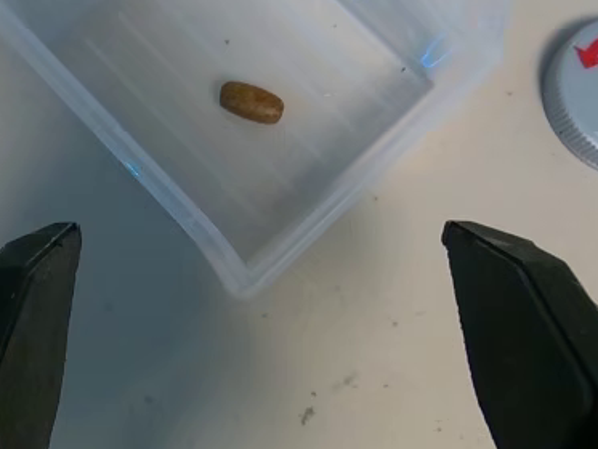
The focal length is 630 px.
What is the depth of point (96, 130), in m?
0.18
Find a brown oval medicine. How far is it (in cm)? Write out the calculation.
Pixel: (252, 105)
Opposite edges: (220, 92), (283, 113)
Apparent size = √((283 - 220)² + (113 - 92)²) = 66 px
True size ≈ 1.9 cm
Distance from the camera = focal length · true size / apparent size = 630 · 1.9 / 66 = 18.1 cm
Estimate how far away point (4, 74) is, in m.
0.20
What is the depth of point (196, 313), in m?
0.18
